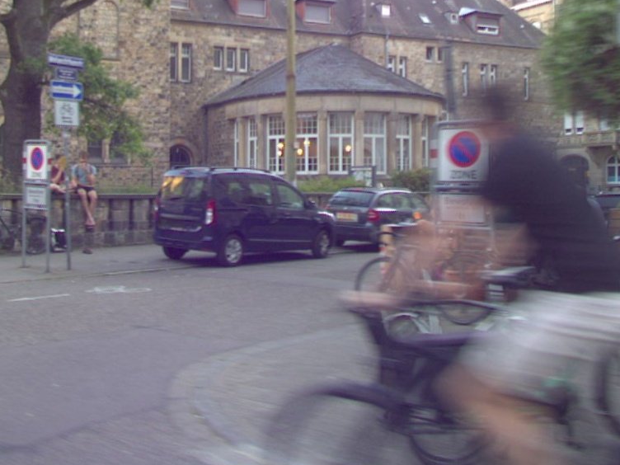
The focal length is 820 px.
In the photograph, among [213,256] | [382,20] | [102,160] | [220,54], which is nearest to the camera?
[213,256]

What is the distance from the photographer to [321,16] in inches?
1698

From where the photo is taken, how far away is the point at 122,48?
3484 centimetres

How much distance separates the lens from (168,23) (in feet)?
118

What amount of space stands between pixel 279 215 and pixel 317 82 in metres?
19.0

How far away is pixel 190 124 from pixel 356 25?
1071 cm

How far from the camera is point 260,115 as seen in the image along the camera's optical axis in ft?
114

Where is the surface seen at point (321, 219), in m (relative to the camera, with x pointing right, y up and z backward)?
(0.19, 0.27, -17.27)

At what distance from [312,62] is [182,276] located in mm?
24294

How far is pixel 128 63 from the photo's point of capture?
3505cm

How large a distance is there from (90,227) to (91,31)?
20.0 m

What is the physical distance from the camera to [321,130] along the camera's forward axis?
33685 mm

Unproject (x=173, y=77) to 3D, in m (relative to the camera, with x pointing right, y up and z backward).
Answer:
(-6.62, 7.29, -38.83)

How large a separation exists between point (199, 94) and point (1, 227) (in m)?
25.0

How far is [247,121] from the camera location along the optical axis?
3623cm

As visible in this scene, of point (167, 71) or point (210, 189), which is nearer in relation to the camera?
point (210, 189)

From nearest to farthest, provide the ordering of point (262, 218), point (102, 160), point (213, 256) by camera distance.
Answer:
point (262, 218) < point (213, 256) < point (102, 160)

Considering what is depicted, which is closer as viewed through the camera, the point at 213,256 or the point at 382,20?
the point at 213,256

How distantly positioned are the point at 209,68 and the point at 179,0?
11.7ft

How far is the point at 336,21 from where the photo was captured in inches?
1723

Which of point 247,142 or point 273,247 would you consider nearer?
point 273,247

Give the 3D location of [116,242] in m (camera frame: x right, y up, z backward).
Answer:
(-4.21, -0.22, -17.55)

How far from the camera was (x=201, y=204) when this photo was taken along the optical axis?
14.9 meters
